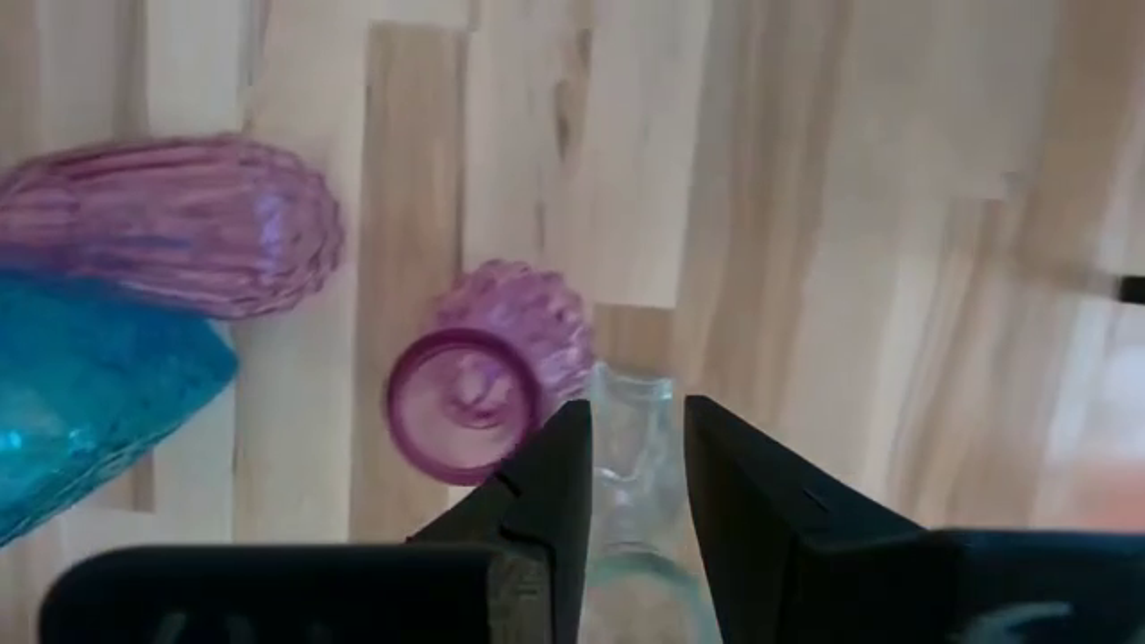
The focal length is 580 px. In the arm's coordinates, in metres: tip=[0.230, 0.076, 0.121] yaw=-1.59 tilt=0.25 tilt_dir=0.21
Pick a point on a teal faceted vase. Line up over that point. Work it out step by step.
Teal faceted vase: at (90, 403)
Spot straight below the gripper: (626, 330)
Offset right in the picture ~ -0.157 m
Offset up in the picture ~ -0.012 m
Picture right, in the arm's axes = (cos(yaw), sin(yaw)) = (cos(-1.59), sin(-1.59)) = (-0.019, -1.000)
Picture up, in the arm's axes = (-sin(yaw), cos(yaw)) = (1.000, -0.019)
Move = offset right * picture right + offset up * picture up = -0.157 * (-0.019, -1.000) + (-0.012) * (1.000, -0.019) = (-0.009, 0.157) m
New position = tip + move = (0.230, 0.076) + (-0.009, 0.157) = (0.221, 0.233) m
Length of the move = sqrt((-0.009)**2 + 0.157**2) = 0.157 m
Lined up already (within 0.02 m)? 0.157 >= 0.02, so no
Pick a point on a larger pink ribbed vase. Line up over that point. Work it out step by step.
Larger pink ribbed vase: at (179, 226)
Spot straight below the gripper: (626, 330)
Offset right in the picture ~ -0.141 m
Offset up in the picture ~ 0.039 m
Picture right, in the arm's axes = (cos(yaw), sin(yaw)) = (cos(-1.59), sin(-1.59)) = (-0.019, -1.000)
Picture up, in the arm's axes = (-sin(yaw), cos(yaw)) = (1.000, -0.019)
Move = offset right * picture right + offset up * picture up = -0.141 * (-0.019, -1.000) + 0.039 * (1.000, -0.019) = (0.042, 0.140) m
New position = tip + move = (0.230, 0.076) + (0.042, 0.140) = (0.272, 0.216) m
Length of the move = sqrt(0.042**2 + 0.140**2) = 0.146 m
Lined up already (within 0.02 m)? 0.146 >= 0.02, so no
